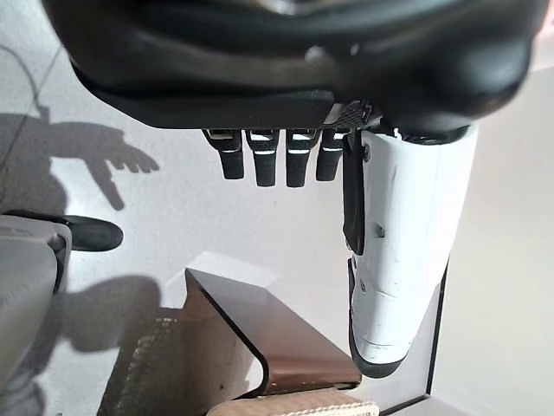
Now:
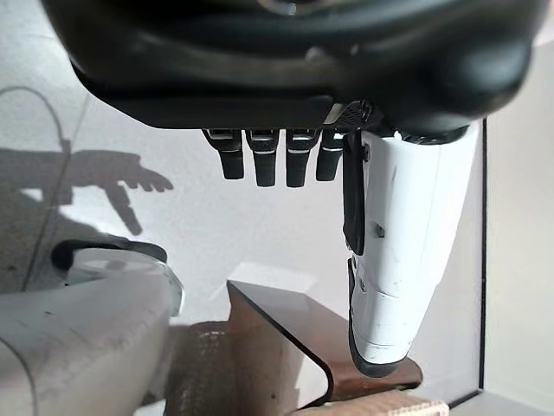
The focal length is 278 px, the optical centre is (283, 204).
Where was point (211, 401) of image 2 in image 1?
[156, 387]
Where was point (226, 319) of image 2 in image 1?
[180, 307]
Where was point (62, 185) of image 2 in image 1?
[17, 151]
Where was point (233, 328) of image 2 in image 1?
[186, 317]
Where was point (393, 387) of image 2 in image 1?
[331, 385]
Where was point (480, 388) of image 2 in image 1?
[427, 394]
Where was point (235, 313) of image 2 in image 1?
[189, 301]
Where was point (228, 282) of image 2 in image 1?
[187, 270]
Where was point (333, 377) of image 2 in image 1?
[269, 370]
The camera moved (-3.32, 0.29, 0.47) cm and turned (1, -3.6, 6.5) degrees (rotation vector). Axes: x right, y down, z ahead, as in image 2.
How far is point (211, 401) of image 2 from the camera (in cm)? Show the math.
In image 1: (156, 387)
Lens distortion: small
Without the rotation = (156, 387) rotated by (-1, 3.6, -6.5) degrees = (196, 402)
Disparity in x = 196 - 211 = -15 px
Pixels from centre = 196 - 283 = -87 px
Depth = (focal length · move right - pixels from centre · move ahead) / disparity = (278 · (-3.32) - (-87) · 0.47) / (-15) = (-922.96 - (-40.89)) / (-15) = -882.07 / (-15) = 58.8 cm
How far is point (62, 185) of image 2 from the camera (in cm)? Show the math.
In image 1: (17, 151)
Lens distortion: small
Without the rotation = (17, 151) rotated by (-1, 3.6, -6.5) degrees = (45, 186)
Disparity in x = 45 - 62 = -17 px
Pixels from centre = 45 - 283 = -238 px
Depth = (focal length · move right - pixels from centre · move ahead) / disparity = (278 · (-3.32) - (-238) · 0.47) / (-17) = (-922.96 - (-111.86)) / (-17) = -811.1 / (-17) = 47.7 cm
